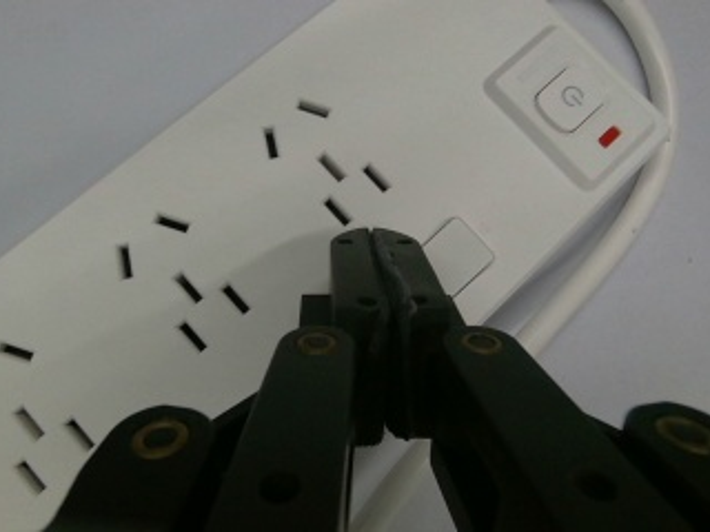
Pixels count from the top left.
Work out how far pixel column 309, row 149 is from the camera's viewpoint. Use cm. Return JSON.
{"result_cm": 11.7}
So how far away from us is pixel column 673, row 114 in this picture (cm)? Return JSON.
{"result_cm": 14.9}
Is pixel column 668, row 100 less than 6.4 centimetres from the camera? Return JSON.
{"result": false}
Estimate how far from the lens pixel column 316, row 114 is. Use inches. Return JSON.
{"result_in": 4.8}
